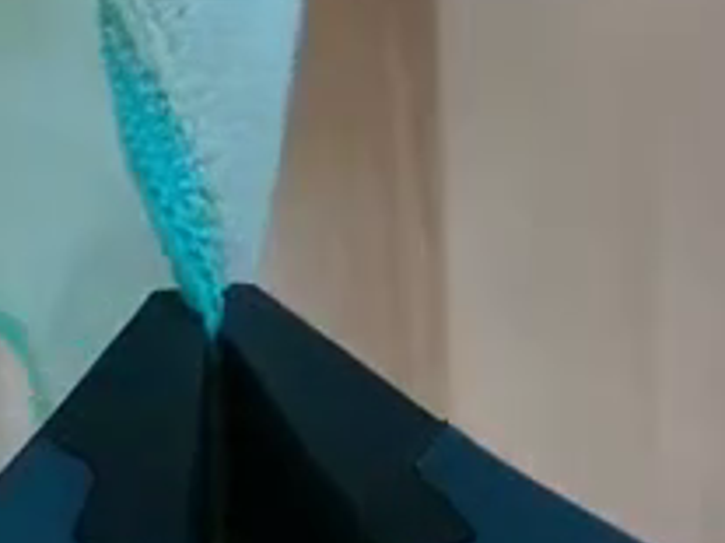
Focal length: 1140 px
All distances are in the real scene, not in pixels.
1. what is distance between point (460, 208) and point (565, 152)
2.5 cm
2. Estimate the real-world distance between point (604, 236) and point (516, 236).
1.8 cm
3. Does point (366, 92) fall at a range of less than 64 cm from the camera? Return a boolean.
True
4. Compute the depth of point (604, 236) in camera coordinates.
26.8 cm
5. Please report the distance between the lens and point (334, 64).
26.0 cm
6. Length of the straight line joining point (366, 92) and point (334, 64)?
0.9 cm
